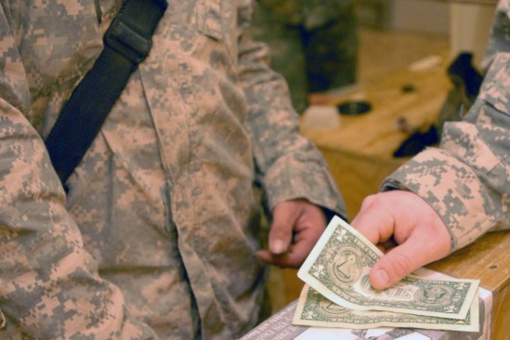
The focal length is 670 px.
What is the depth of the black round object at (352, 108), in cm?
222.9
